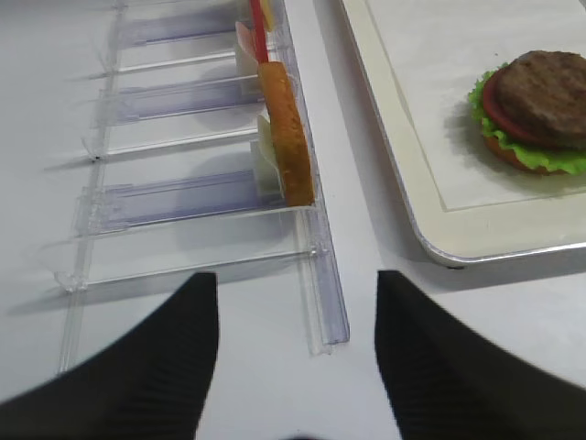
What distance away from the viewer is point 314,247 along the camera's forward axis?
0.315 meters

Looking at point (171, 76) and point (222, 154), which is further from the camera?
point (171, 76)

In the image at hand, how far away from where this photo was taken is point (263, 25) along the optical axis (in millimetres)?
363

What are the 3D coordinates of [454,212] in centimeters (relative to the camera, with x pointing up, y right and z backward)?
(-0.9, 11.4, -31.8)

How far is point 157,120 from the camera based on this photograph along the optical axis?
398mm

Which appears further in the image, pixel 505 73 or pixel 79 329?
pixel 505 73

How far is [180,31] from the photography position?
469 mm

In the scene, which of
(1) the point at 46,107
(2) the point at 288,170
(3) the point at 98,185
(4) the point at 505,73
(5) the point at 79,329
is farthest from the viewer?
(1) the point at 46,107

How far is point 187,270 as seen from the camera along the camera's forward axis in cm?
31.2

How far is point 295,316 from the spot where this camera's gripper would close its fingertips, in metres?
0.173

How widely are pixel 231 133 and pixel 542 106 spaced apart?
236 millimetres

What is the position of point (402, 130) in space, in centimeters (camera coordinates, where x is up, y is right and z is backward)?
(5.4, 8.6, -35.7)

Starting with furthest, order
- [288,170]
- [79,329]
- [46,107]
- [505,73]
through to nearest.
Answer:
[46,107] → [505,73] → [79,329] → [288,170]

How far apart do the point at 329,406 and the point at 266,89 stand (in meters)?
0.190

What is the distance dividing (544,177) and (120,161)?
329 millimetres

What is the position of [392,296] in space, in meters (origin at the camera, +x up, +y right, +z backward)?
(-0.022, 0.022, -0.101)

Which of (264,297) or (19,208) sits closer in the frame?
(264,297)

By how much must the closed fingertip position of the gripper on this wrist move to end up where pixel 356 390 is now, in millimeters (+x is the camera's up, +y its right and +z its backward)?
(-82, 35, -139)

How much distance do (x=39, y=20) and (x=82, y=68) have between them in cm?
11.4

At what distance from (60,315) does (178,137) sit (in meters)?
0.165

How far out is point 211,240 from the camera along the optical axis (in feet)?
1.063

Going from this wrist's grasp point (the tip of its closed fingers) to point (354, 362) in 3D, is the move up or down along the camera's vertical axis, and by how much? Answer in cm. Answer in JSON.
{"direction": "down", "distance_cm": 6.9}

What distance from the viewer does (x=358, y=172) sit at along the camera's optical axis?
349mm

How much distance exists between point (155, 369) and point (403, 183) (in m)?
0.270

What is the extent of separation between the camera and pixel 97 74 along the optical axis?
439 millimetres

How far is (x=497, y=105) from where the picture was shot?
331 millimetres

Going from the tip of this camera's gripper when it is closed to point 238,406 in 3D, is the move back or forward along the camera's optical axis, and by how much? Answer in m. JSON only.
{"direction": "forward", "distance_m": 0.139}
